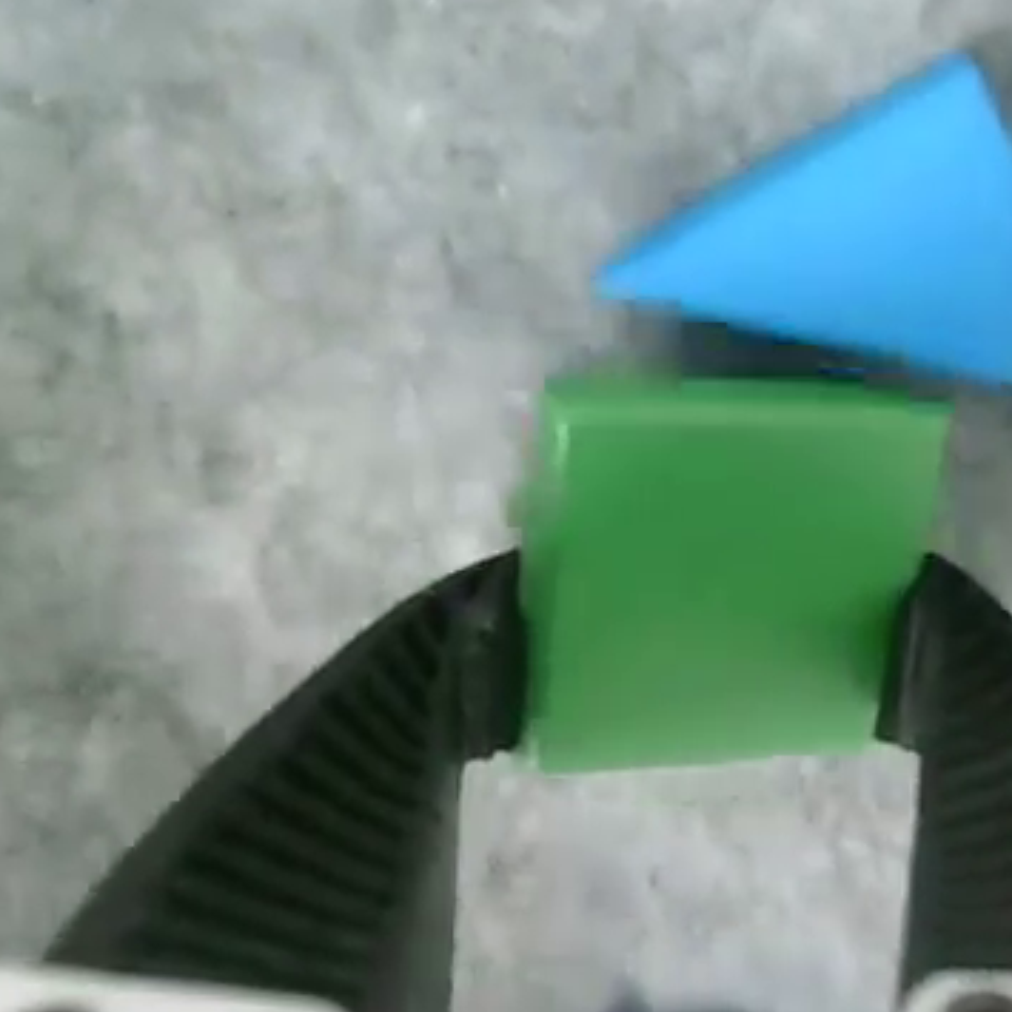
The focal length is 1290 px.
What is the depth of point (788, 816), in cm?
14.1
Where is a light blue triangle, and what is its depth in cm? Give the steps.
Pixel: (893, 235)
Opposite edges: (864, 353), (927, 69)
Size in pixels = √((927 - 864)² + (353 - 69)²) = 291 px
Physical size ≈ 2.4 cm
Depth = focal length × physical size / size in pixels = 1290 × 2.4 / 291 = 10.6 cm
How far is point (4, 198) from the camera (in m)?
0.12
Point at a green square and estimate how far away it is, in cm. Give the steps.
Pixel: (722, 531)
Opposite edges: (523, 572), (913, 572)
Size in pixels = 913 - 523 = 390 px
Physical size ≈ 3.4 cm
Depth = focal length × physical size / size in pixels = 1290 × 3.4 / 390 = 11.2 cm
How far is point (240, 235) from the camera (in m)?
0.12
